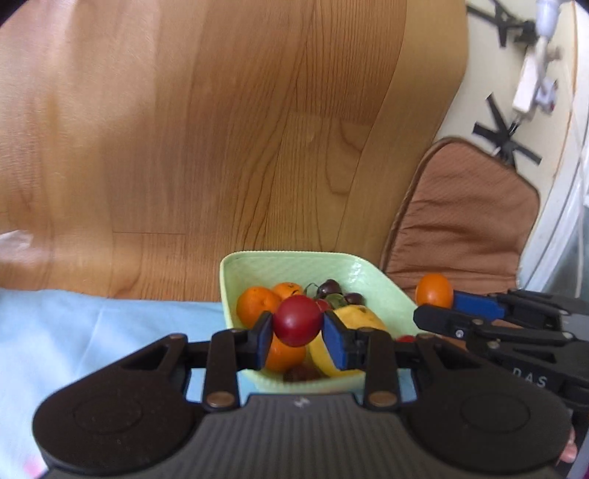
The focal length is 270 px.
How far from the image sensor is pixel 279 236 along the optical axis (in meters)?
0.308

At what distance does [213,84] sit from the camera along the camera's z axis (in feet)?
0.632

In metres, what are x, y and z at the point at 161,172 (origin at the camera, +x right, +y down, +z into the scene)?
(-0.134, -0.077, 0.230)

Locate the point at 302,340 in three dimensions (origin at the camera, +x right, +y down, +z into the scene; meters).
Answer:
(0.000, 0.046, 0.141)

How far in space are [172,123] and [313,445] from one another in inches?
9.88

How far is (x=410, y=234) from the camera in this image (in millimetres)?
332

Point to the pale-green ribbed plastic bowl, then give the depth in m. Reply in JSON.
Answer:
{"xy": [383, 291], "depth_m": 0.282}

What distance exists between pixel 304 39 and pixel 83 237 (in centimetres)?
30.4

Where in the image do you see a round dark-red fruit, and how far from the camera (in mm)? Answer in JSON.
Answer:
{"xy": [297, 321], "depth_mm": 140}

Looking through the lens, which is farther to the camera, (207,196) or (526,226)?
(526,226)

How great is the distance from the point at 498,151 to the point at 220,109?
0.381 meters

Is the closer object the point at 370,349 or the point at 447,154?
the point at 370,349

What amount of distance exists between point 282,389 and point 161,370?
8.9cm

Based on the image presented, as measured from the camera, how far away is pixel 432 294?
0.171m

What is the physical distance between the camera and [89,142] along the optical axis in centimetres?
18.9

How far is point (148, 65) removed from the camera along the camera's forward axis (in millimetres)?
166

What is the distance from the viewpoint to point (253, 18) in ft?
0.537

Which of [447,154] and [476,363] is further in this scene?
[447,154]

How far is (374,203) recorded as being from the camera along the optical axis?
315 mm
